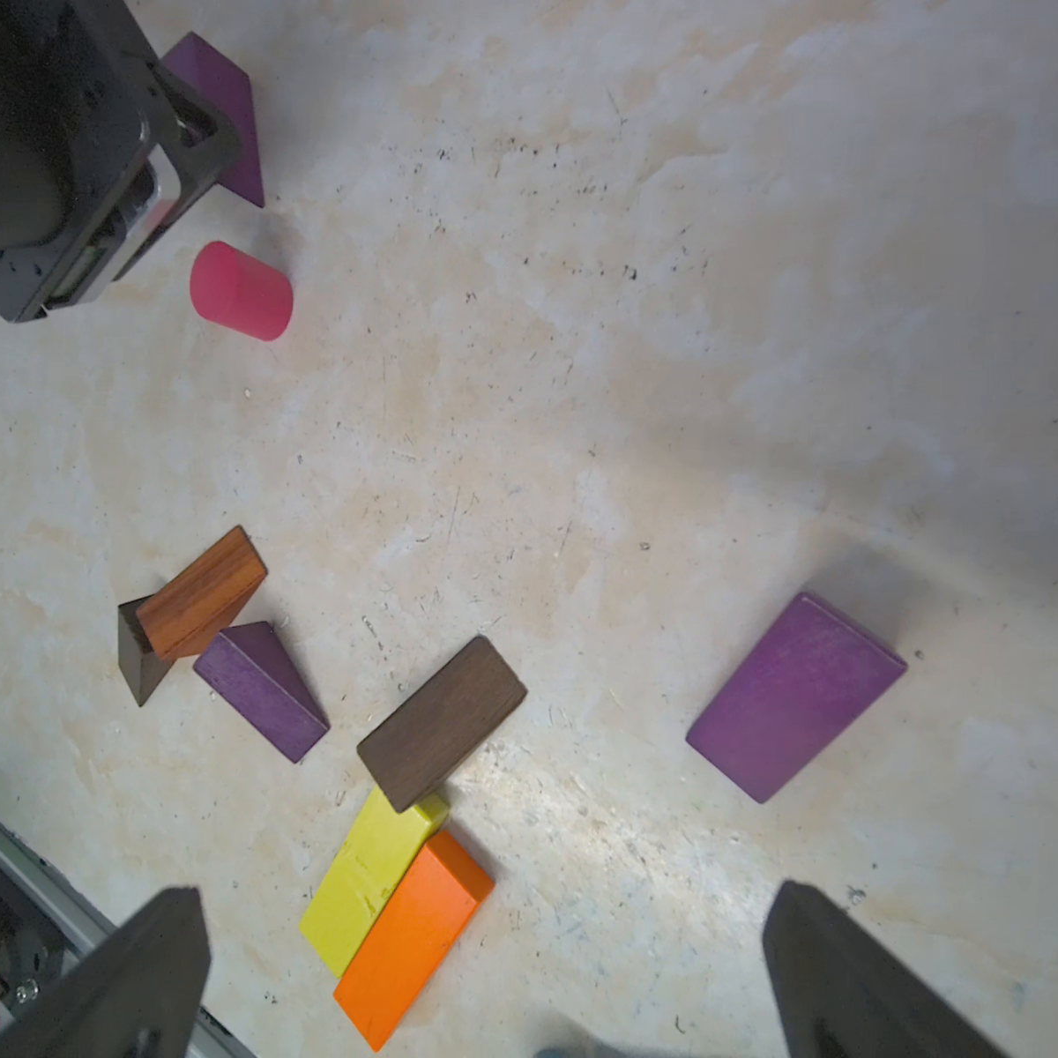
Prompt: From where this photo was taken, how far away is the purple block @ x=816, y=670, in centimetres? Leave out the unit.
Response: 15.8

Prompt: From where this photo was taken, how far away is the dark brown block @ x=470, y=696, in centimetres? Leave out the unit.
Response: 22.4

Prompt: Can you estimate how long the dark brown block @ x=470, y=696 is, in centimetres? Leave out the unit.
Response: 6.5

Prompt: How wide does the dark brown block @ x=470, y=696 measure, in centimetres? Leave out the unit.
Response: 3.0

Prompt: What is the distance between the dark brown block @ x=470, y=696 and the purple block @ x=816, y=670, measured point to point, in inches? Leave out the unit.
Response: 4.6

